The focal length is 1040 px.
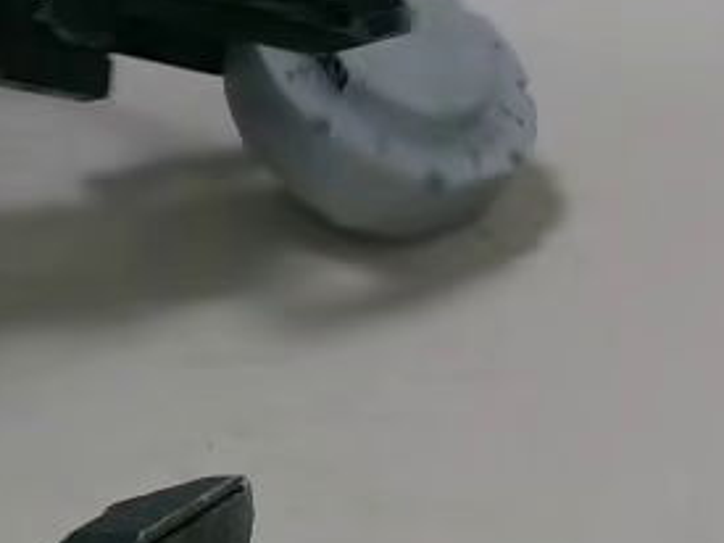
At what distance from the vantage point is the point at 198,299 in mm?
284

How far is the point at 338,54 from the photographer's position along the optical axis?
0.936ft

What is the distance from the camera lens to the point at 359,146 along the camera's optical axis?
283 mm

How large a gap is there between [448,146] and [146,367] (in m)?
0.105

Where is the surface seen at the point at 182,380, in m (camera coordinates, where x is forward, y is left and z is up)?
(0.255, 0.043, -0.027)

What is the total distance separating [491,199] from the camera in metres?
0.318

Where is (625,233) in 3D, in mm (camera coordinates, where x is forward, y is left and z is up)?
(329, -84, 12)

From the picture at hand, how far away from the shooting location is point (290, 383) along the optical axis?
25.7 cm

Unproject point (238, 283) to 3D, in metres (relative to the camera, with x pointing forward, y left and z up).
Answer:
(0.291, 0.034, -0.004)

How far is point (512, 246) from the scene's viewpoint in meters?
0.318

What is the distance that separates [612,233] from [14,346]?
0.180 m

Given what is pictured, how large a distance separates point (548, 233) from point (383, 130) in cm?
6.9

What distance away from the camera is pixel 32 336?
0.268m

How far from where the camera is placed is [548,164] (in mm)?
362

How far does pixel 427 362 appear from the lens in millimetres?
268
